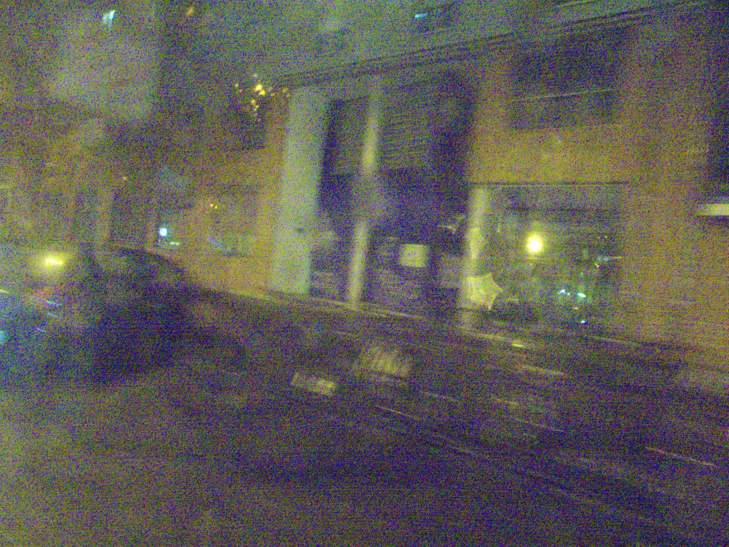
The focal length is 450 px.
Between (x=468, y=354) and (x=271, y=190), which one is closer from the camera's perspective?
(x=468, y=354)

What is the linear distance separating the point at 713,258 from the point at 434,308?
21.4 feet

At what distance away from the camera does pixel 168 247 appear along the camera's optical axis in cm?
1861

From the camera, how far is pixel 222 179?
17.0 metres

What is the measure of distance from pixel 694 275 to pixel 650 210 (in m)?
1.51

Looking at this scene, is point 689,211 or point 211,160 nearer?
point 689,211

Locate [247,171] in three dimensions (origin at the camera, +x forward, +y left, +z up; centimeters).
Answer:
(1626, 418, 351)

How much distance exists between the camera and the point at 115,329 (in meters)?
5.24

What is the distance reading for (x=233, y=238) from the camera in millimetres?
18745

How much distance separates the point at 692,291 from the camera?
351 inches

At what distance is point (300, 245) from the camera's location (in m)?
16.5

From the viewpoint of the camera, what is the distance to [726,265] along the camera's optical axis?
8663mm

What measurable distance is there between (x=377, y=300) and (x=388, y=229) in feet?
6.79

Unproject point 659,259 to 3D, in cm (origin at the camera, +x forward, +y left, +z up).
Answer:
(929, -615, 29)

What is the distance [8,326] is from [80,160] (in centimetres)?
2239

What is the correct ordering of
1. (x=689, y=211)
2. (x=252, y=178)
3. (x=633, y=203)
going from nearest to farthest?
(x=689, y=211) → (x=633, y=203) → (x=252, y=178)

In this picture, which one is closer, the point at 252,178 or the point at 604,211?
the point at 604,211

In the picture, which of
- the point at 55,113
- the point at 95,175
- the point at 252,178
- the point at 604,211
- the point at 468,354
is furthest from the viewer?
the point at 95,175

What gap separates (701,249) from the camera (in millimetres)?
8897

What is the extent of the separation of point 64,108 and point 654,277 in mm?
10226

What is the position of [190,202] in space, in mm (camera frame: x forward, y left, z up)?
(18190, 6955, 2751)

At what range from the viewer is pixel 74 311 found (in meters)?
4.57

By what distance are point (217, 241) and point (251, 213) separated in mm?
2156
